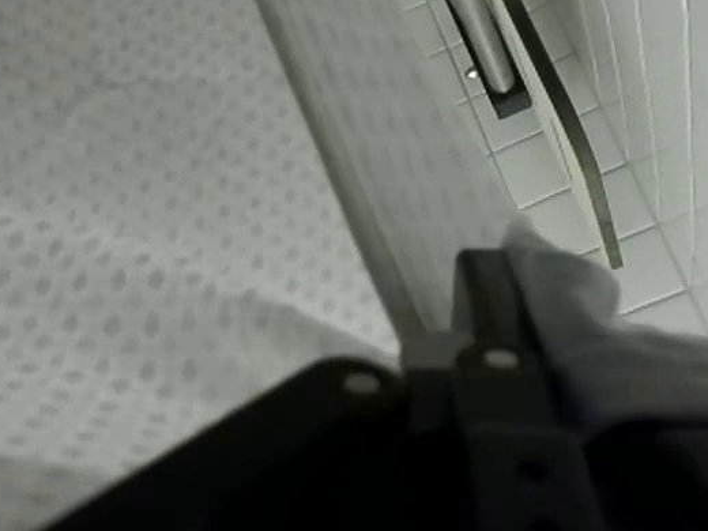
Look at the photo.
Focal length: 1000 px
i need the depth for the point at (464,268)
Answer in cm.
16.4 cm
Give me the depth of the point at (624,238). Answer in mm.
1045 mm
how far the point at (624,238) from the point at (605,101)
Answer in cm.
14.7 cm
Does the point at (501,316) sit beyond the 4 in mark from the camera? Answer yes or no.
yes
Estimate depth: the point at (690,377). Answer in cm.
12.5 cm
